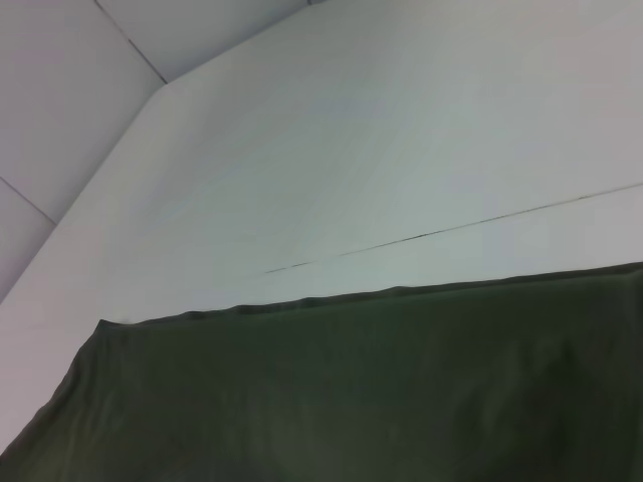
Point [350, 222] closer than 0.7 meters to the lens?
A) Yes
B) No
A
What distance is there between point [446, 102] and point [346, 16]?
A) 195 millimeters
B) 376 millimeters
B
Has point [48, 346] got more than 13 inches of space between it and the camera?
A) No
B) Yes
B
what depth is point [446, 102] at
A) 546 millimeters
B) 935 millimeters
A
